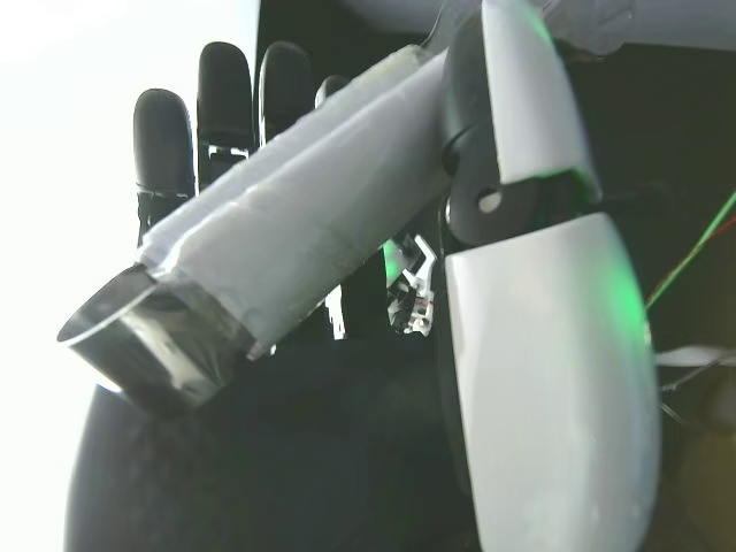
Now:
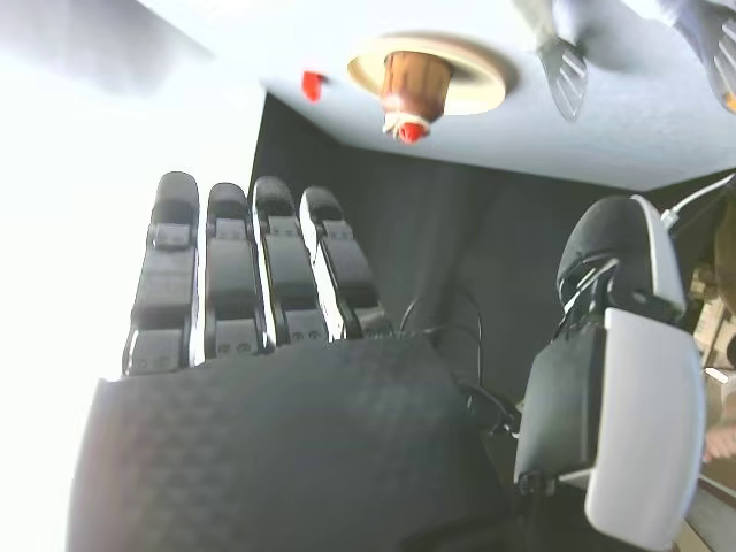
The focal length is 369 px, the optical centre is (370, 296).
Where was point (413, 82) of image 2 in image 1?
out of view
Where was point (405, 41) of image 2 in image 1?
out of view
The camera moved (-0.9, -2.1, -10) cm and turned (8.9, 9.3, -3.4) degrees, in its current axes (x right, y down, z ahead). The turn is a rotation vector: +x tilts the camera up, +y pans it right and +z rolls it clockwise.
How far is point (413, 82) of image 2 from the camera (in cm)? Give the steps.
Same point in image 1: out of view, so can't triangulate
Depth by eye ~ 29.2 cm
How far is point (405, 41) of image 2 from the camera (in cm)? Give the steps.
Same point in image 1: out of view, so can't triangulate
Depth by eye ~ 27.3 cm
